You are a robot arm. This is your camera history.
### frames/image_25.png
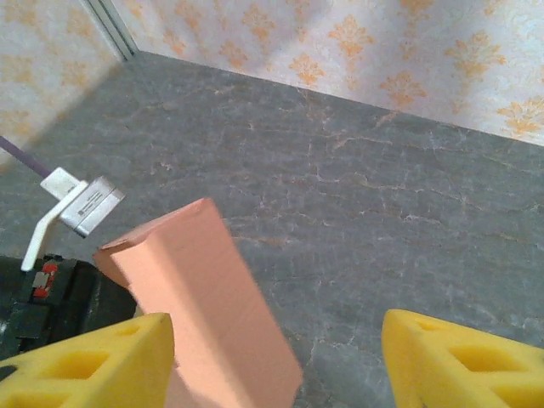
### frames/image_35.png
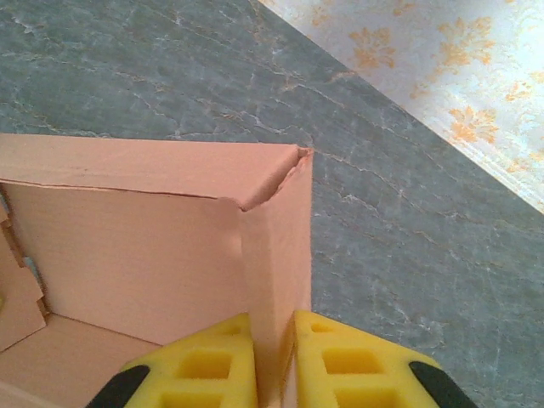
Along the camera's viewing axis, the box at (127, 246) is 14 cm out.
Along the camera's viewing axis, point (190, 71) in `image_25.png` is 62 cm out.
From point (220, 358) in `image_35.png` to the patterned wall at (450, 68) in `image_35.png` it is 37 cm.
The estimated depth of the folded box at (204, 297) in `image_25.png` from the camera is 13 cm.
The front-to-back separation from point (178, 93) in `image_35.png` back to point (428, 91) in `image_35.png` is 5 cm.
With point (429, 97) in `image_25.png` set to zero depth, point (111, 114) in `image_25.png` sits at 18 cm.
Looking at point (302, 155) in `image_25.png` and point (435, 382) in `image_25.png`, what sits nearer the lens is point (435, 382) in `image_25.png`.
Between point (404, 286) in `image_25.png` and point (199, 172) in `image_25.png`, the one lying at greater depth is point (199, 172) in `image_25.png`.
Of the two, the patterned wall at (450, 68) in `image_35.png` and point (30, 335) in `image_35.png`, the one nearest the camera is point (30, 335) in `image_35.png`.
